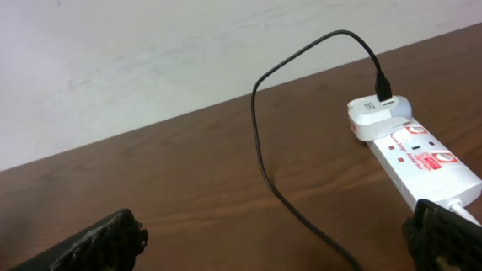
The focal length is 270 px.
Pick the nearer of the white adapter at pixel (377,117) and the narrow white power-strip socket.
The narrow white power-strip socket.

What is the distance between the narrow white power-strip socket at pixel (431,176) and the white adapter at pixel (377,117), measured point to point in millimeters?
88mm.

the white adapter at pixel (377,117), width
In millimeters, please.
70mm.

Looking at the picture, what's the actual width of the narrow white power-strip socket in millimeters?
67mm.

